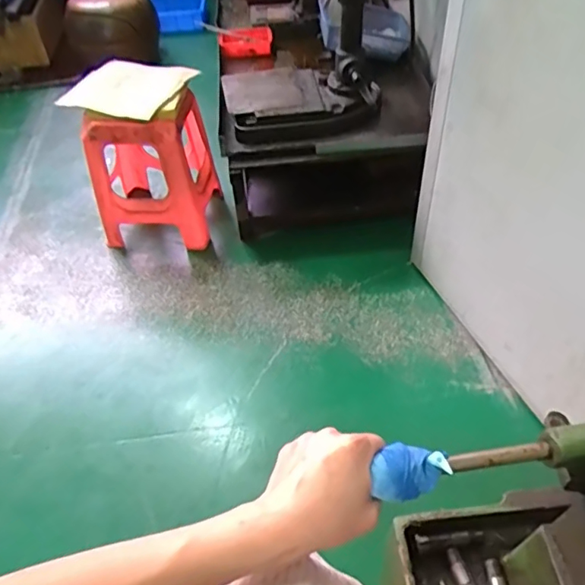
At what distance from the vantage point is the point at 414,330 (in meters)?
1.662

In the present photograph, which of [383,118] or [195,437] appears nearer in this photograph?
[195,437]

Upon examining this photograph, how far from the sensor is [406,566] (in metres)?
0.548

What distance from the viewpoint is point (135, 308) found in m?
1.793

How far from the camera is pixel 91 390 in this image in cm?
156.7

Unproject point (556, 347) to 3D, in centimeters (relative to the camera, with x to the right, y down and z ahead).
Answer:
(62.4, 13.0, 130.5)

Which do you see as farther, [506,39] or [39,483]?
[39,483]

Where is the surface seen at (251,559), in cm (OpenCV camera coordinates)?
(-2.4, 16.1, 33.2)

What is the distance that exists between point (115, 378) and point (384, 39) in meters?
1.531

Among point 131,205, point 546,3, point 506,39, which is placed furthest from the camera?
point 131,205

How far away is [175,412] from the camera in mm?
1569

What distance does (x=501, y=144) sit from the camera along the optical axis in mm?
1273

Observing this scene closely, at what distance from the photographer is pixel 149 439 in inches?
58.02

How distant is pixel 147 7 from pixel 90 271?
1442 millimetres

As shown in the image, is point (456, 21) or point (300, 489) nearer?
point (300, 489)

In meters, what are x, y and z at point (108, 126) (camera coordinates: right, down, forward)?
(-0.532, -0.479, 1.593)

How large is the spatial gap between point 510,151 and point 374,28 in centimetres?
112.7

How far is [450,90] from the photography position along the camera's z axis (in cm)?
131.7

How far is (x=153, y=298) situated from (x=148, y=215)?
11.03 inches

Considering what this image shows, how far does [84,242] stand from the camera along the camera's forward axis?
6.413 feet

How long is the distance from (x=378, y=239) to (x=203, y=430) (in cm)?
91.7

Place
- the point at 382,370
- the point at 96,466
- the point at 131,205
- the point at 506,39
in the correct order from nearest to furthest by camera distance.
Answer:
the point at 506,39, the point at 96,466, the point at 382,370, the point at 131,205

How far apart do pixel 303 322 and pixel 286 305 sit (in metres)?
0.091
